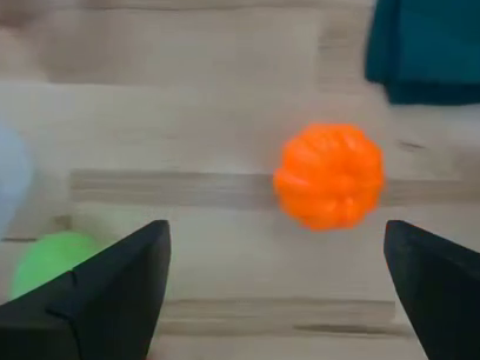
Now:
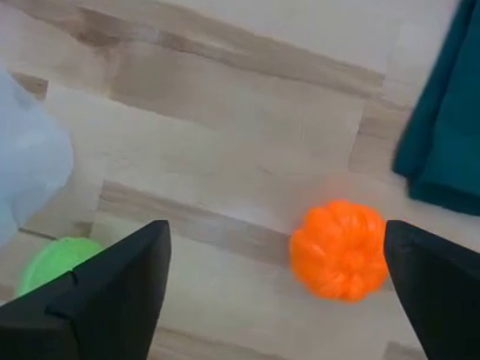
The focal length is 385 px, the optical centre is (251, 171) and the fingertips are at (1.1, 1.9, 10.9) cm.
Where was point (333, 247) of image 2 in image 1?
[317, 176]
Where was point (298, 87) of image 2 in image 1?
[241, 15]
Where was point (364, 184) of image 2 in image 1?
[337, 101]
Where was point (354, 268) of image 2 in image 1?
[345, 192]
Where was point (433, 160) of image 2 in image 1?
[405, 59]
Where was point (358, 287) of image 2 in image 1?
[353, 210]
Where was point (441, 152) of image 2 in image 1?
[411, 46]
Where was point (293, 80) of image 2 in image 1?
[234, 9]
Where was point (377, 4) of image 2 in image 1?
out of view
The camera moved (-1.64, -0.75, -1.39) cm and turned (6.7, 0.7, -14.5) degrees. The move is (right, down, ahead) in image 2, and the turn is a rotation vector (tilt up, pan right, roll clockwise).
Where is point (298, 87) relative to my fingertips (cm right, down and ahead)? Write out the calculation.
In image 1: (241, 15)
Lens distortion: small
With the camera's turn undone = (241, 15) rotated by (-6.7, -0.7, 14.5) degrees = (269, 67)
Shift in x = 269 - 298 = -29 px
Pixels from centre = 269 - 251 = 18 px
Depth = (focal length · move right - pixels from centre · move ahead) / shift = (385 · (-1.64) - 18 · (-1.39)) / (-29) = (-631.4 - (-25.02)) / (-29) = -606.38 / (-29) = 20.9 cm
Right of the camera = (x - centre x) · depth / focal length = (298 - 251) · 20.9 / 385 = 2.6 cm
Down from the camera = (y - centre y) · depth / focal length = (87 - 171) · 20.9 / 385 = -4.6 cm
From the fingertips = (right, down, depth) - fingertips = (2.6, -4.6, 20.9) - (1.1, 1.9, 10.9) = (1.5, -6.5, 10.0) cm
If I closed now, would that point be between the fingertips? no
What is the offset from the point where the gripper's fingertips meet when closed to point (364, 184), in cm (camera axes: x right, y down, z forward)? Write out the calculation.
In image 1: (337, 101)
Lens distortion: small
With the camera's turn undone = (337, 101) rotated by (-6.7, -0.7, 14.5) degrees = (340, 169)
Shift in x = 340 - 364 = -24 px
Pixels from centre = 340 - 251 = 89 px
Depth = (focal length · move right - pixels from centre · move ahead) / shift = (385 · (-1.64) - 89 · (-1.39)) / (-24) = (-631.4 - (-123.71)) / (-24) = -507.69 / (-24) = 21.2 cm
Right of the camera = (x - centre x) · depth / focal length = (364 - 251) · 21.2 / 385 = 6.2 cm
Down from the camera = (y - centre y) · depth / focal length = (184 - 171) · 21.2 / 385 = 0.7 cm
From the fingertips = (right, down, depth) - fingertips = (6.2, 0.7, 21.2) - (1.1, 1.9, 10.9) = (5.1, -1.2, 10.3) cm
If I closed now, would that point be between the fingertips? no
